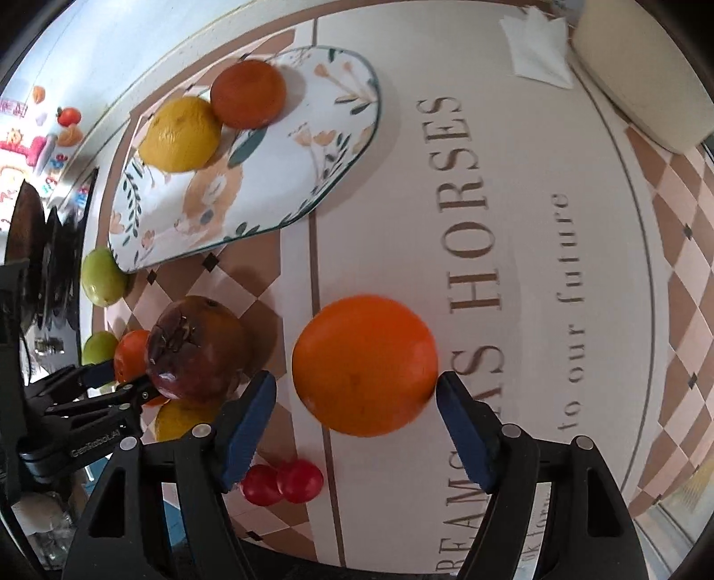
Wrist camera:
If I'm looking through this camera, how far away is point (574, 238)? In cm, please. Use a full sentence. Seen from the camera, point (574, 238) lies at a depth of 12.1 centimeters.
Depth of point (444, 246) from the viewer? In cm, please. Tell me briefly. The photo places point (444, 246) at a depth of 14.2 centimeters.
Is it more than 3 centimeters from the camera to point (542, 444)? Yes
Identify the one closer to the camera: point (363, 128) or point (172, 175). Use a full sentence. The nearer to the camera, of point (363, 128) and point (172, 175), is point (363, 128).
